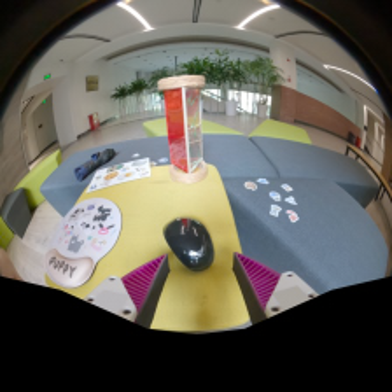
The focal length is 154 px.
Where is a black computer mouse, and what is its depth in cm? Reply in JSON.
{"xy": [190, 242], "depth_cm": 19.6}
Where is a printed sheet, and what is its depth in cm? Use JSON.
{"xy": [84, 231], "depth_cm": 24.9}
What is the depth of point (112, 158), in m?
0.656
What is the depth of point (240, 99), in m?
3.624
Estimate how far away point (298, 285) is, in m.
0.070
